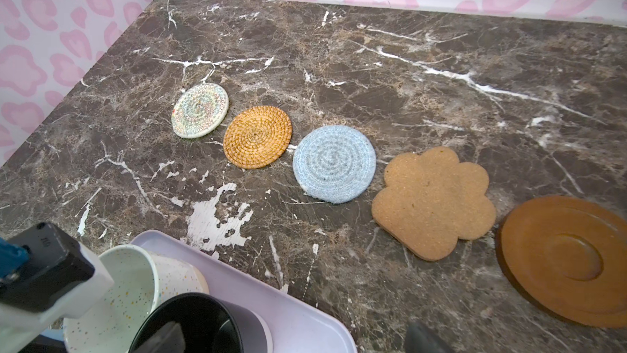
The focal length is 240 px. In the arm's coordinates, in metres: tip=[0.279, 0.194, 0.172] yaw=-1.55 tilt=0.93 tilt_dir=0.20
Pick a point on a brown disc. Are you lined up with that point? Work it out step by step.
Brown disc: at (562, 240)
Going straight down, the gripper lands at: (325, 325)
Error right in the picture: about 0.226 m
Error up in the picture: about 0.065 m
Picture right, in the arm's axes = (cos(yaw), sin(yaw)) = (cos(-1.55), sin(-1.55)) = (0.021, -1.000)
Picture up, in the arm's axes = (-sin(yaw), cos(yaw)) = (1.000, 0.021)
Move = error right * picture right + error up * picture up = 0.226 * (0.021, -1.000) + 0.065 * (1.000, 0.021) = (0.070, -0.225) m
Target = tip + move = (0.279, 0.194) + (0.070, -0.225) = (0.349, -0.031) m
Distance to move = sqrt(0.070^2 + (-0.225)^2) = 0.236 m
Lined up (within 0.02 m)? 0.236 >= 0.02, so no
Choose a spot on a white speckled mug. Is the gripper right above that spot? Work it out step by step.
White speckled mug: at (113, 313)
Going straight down, the gripper lands at: (325, 325)
Error right in the picture: about -0.195 m
Error up in the picture: about 0.011 m
Picture right, in the arm's axes = (cos(yaw), sin(yaw)) = (cos(-1.55), sin(-1.55)) = (0.021, -1.000)
Picture up, in the arm's axes = (-sin(yaw), cos(yaw)) = (1.000, 0.021)
Move = error right * picture right + error up * picture up = -0.195 * (0.021, -1.000) + 0.011 * (1.000, 0.021) = (0.007, 0.195) m
Target = tip + move = (0.279, 0.194) + (0.007, 0.195) = (0.286, 0.389) m
Distance to move = sqrt(0.007^2 + 0.195^2) = 0.195 m
Lined up (within 0.02 m)? 0.195 >= 0.02, so no
